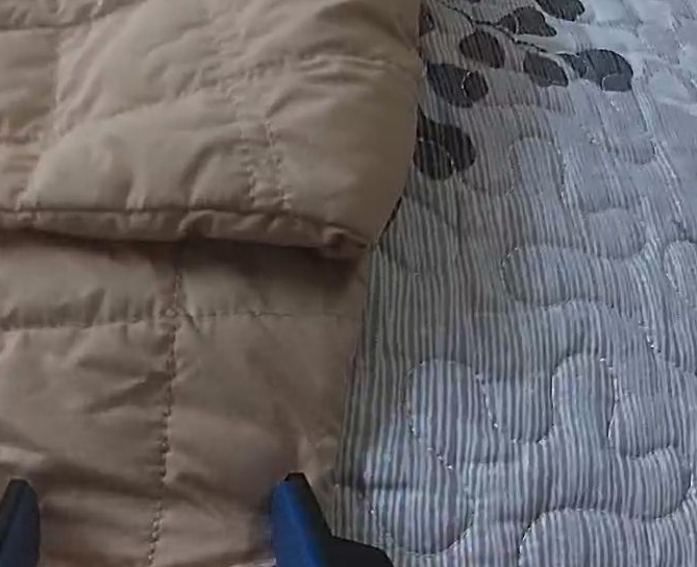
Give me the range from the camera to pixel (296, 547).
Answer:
Around 0.097 m
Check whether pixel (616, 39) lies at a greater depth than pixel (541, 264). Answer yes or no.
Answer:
Yes
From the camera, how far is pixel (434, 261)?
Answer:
Around 0.168 m
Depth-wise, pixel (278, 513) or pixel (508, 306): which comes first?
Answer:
Pixel (278, 513)
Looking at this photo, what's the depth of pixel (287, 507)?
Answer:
Around 0.106 m
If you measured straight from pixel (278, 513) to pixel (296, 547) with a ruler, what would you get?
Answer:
Around 0.012 m
